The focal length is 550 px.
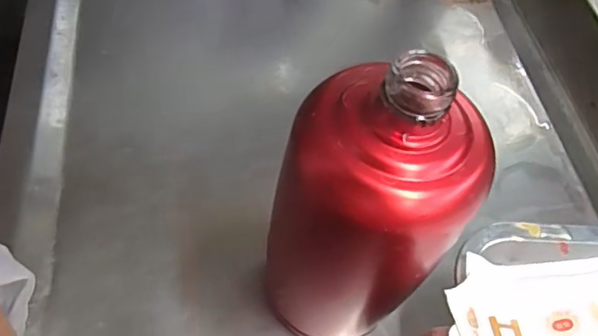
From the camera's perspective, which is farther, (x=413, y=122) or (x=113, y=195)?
(x=113, y=195)

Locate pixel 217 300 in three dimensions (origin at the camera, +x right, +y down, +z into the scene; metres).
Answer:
(-0.051, 0.082, 0.336)

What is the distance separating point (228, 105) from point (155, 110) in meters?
0.087

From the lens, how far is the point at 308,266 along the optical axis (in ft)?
0.917

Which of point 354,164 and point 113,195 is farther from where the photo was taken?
point 113,195

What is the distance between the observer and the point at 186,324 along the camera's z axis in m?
0.324

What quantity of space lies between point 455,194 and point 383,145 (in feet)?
0.111

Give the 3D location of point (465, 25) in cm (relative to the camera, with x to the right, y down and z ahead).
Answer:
(15.1, -13.0, 51.3)

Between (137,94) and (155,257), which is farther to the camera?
(137,94)

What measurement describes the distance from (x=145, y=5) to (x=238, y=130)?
20.2cm

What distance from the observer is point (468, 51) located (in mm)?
495

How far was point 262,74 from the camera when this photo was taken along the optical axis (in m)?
0.611

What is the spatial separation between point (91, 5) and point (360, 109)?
0.391m

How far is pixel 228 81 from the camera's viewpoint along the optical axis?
61.3 cm

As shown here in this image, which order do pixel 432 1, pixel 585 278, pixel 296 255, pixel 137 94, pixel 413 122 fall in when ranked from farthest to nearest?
1. pixel 137 94
2. pixel 432 1
3. pixel 585 278
4. pixel 296 255
5. pixel 413 122

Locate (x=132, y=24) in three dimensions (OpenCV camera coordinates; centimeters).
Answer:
(-16.7, -14.4, 53.5)

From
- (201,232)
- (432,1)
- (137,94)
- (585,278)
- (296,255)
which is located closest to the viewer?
(296,255)

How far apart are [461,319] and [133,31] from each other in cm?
42.6

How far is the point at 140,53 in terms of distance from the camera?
0.569m

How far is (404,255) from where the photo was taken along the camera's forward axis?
23.2 centimetres

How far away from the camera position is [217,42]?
1.857ft

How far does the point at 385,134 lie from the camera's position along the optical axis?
0.675 feet

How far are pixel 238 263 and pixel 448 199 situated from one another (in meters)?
0.180
